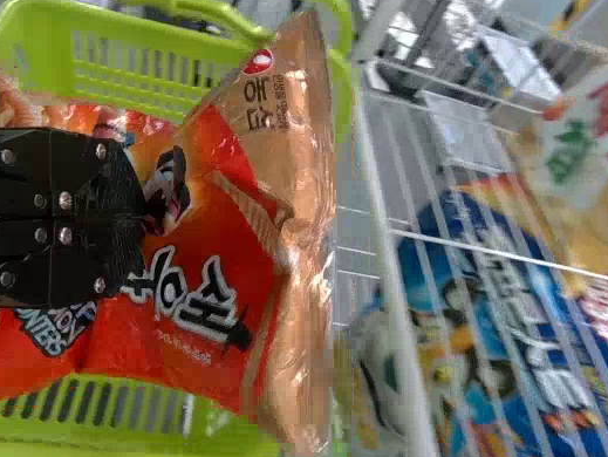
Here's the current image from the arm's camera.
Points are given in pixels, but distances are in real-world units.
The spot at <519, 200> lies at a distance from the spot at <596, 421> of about 189 mm.
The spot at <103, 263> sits 144 mm from the camera.
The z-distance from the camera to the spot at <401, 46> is 2771 mm.
